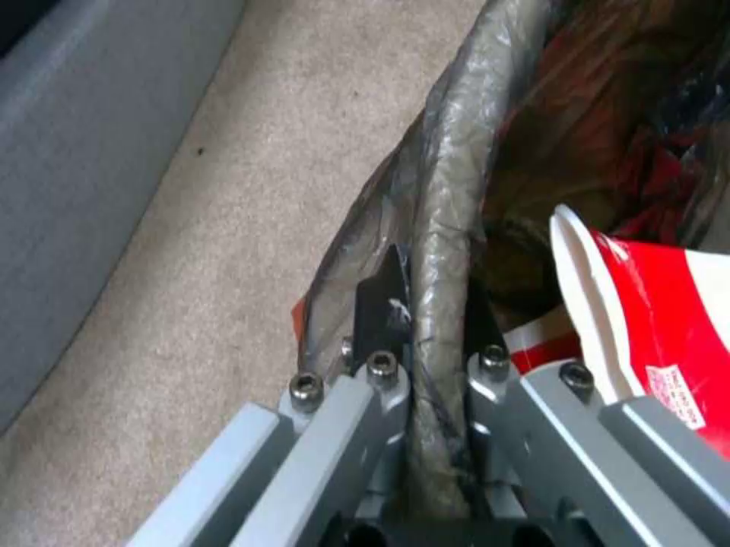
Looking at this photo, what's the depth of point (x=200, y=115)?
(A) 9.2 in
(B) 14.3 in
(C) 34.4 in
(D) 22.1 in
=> (D)
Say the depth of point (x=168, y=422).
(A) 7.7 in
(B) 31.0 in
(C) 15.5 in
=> (C)
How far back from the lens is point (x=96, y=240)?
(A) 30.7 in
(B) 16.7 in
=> (B)
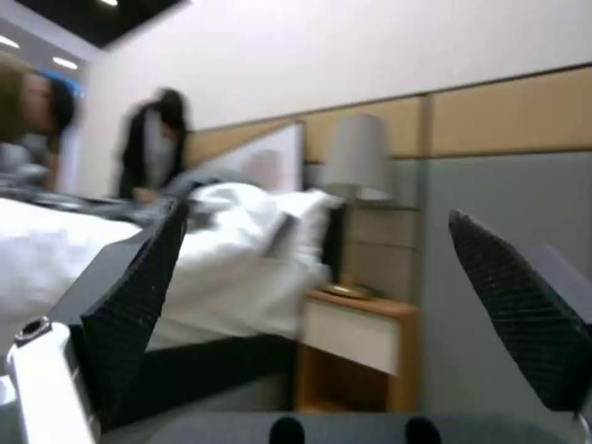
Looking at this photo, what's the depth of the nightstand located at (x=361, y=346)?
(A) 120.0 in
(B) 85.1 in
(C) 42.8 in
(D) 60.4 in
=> (C)
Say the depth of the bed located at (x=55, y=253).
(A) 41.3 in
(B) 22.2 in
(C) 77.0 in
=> (B)
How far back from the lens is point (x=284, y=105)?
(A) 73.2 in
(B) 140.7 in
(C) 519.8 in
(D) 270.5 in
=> (A)
